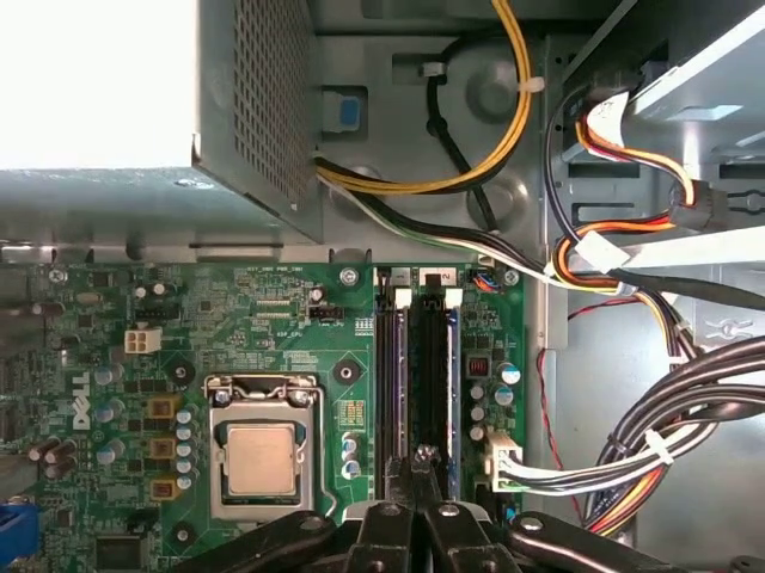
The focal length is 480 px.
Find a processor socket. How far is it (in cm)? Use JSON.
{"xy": [261, 460], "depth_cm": 20.9}
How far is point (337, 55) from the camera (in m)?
0.221
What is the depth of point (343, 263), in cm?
21.3
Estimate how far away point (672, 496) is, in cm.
23.5
